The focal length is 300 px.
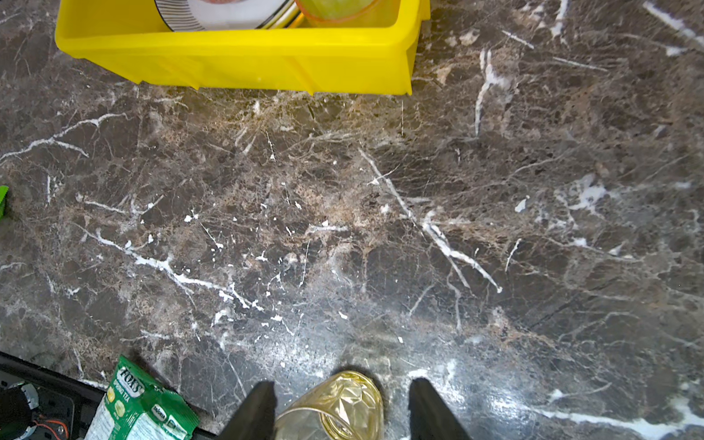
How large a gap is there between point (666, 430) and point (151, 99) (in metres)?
0.586

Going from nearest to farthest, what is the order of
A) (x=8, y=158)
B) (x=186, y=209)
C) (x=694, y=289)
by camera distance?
(x=694, y=289) → (x=186, y=209) → (x=8, y=158)

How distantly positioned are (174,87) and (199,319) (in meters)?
0.271

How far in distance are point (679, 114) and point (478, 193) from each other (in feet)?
0.470

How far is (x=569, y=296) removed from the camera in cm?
23.7

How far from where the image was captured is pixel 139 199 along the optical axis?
0.377 metres

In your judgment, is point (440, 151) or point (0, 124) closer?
point (440, 151)

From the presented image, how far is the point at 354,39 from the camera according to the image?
0.651ft

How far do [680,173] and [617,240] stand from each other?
0.060m

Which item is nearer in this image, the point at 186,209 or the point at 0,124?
the point at 186,209

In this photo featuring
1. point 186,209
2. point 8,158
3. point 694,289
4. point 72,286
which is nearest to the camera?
point 694,289

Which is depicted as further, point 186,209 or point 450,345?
point 186,209

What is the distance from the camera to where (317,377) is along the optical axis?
290 mm

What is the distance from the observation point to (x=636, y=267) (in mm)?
226

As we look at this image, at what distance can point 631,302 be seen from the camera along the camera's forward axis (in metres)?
0.225

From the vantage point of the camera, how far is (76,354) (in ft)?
1.288

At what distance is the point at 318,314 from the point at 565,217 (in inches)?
8.93

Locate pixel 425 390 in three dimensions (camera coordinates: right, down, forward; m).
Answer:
(0.021, 0.046, 0.085)

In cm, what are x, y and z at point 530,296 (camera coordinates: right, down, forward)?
(14.3, 5.8, 24.4)

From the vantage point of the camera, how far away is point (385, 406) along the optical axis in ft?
0.888

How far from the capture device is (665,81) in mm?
230

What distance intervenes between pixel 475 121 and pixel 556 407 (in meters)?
0.224

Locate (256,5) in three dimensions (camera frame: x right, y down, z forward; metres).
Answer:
(-0.097, -0.202, 0.303)
